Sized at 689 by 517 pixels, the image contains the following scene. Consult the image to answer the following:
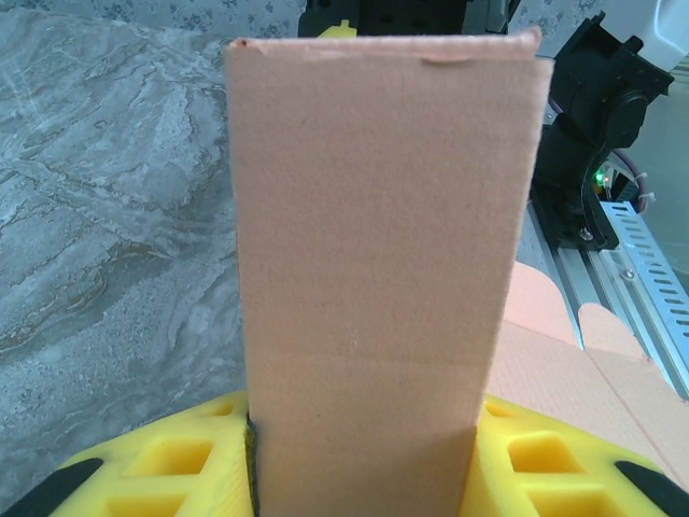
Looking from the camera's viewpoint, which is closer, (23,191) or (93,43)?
(23,191)

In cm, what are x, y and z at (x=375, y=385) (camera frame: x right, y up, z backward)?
(0.4, -2.0, -6.7)

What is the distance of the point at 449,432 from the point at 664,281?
0.421 m

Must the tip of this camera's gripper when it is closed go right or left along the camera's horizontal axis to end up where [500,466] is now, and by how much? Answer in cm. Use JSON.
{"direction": "right", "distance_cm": 2.0}

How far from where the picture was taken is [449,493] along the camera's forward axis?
2.54 inches

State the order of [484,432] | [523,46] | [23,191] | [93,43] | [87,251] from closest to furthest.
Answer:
1. [523,46]
2. [484,432]
3. [87,251]
4. [23,191]
5. [93,43]

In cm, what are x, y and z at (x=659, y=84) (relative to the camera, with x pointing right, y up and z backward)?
(25.2, 14.2, -33.9)

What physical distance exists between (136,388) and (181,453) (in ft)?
0.757

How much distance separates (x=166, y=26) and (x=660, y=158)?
27.71 inches

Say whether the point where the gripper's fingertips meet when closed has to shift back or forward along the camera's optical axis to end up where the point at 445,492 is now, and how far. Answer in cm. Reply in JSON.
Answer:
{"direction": "back", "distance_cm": 2.6}

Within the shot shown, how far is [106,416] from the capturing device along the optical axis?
0.253m

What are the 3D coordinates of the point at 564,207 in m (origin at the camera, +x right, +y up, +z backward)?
(0.215, 0.052, -0.421)

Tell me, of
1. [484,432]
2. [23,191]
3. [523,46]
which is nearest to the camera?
[523,46]

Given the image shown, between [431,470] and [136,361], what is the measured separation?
0.847 ft

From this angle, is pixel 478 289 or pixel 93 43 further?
pixel 93 43

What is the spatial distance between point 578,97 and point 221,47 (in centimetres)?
43.8

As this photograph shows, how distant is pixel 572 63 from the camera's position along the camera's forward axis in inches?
14.39

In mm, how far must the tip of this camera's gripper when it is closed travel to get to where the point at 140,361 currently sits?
234

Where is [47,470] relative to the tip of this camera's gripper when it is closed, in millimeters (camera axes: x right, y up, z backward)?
(-169, -82, -139)

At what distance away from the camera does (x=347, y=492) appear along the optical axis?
76mm

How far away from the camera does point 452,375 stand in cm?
6.6

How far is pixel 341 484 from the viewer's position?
75 mm

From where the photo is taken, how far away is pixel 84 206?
35.5cm

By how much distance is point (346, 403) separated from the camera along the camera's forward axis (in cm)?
6.9

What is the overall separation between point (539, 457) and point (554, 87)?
403mm

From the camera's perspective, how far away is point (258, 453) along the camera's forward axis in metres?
0.064
